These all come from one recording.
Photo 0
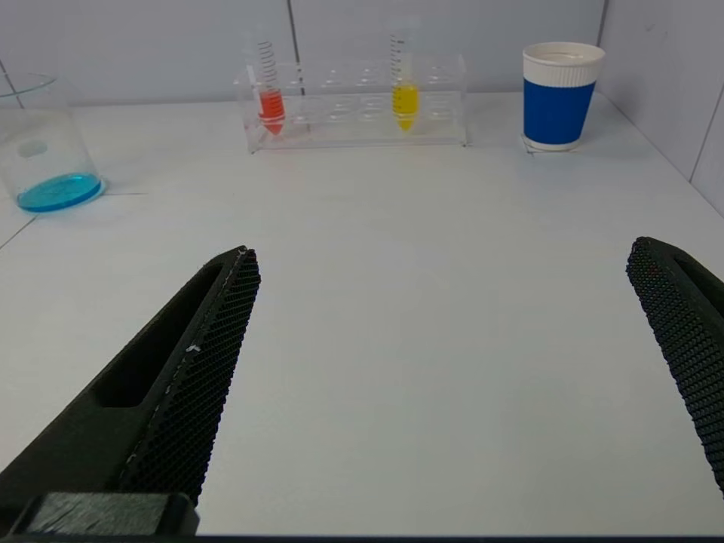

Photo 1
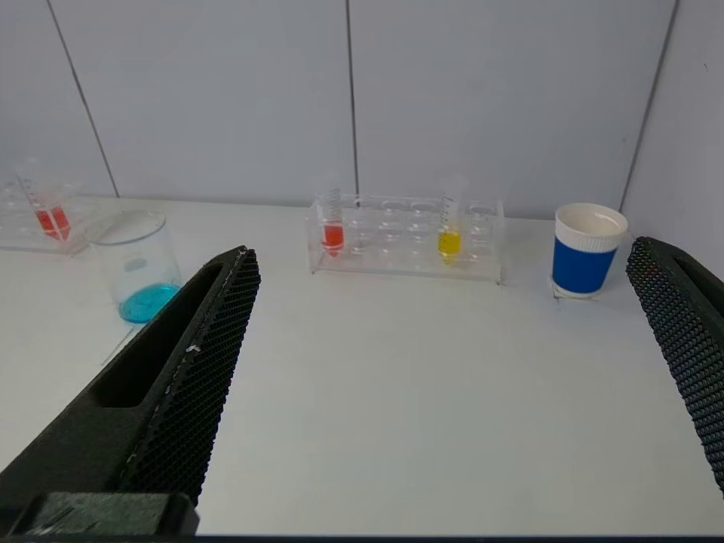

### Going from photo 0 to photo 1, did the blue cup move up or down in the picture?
Down

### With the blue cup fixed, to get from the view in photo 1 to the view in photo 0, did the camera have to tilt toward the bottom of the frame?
Yes

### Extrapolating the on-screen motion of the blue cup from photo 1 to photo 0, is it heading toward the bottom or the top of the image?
The top

